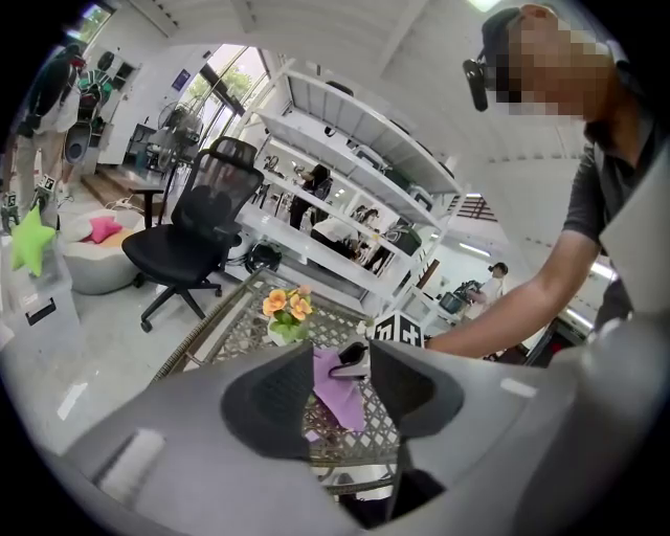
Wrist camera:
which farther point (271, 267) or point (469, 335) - point (271, 267)
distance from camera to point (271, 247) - 1.488 m
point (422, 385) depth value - 0.063 m
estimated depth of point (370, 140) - 1.370 m
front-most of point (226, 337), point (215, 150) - point (226, 337)
